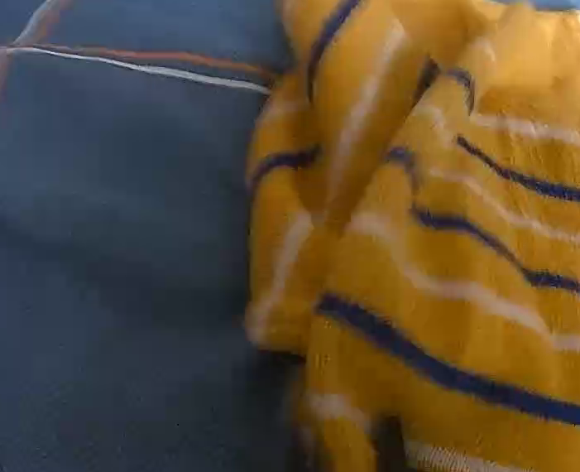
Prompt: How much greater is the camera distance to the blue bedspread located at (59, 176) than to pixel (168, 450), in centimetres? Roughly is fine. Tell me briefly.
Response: 4 cm farther.

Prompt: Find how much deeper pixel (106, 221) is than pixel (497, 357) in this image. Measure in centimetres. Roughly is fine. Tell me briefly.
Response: The gap is 4 cm.

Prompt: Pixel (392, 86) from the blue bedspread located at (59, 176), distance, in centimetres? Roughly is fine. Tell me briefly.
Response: My estimate is 11 cm.

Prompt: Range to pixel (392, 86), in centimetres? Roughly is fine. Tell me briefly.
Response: Looks like 15 cm.

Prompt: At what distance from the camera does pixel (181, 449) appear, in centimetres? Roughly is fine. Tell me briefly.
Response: Somewhere near 12 cm.

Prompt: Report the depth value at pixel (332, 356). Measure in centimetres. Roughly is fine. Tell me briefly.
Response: It's 12 cm away.

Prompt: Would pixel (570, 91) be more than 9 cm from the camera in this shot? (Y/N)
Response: Y

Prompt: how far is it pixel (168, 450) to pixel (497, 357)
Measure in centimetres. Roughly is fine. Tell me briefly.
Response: It comes to 9 cm.

